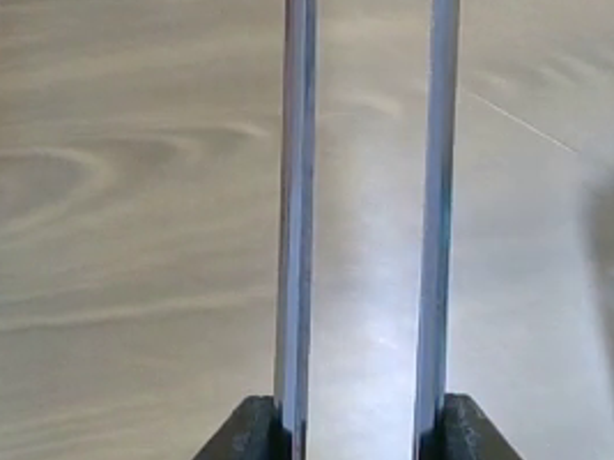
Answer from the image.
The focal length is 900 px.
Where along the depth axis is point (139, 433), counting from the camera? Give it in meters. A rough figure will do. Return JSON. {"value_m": 0.36}
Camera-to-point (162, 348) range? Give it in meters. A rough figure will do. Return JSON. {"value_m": 0.35}
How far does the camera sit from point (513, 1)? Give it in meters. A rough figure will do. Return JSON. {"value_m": 0.35}
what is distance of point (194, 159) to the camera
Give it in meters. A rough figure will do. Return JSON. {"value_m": 0.35}
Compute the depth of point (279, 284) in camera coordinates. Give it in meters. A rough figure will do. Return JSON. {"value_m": 0.35}
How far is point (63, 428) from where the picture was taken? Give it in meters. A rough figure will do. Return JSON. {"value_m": 0.36}
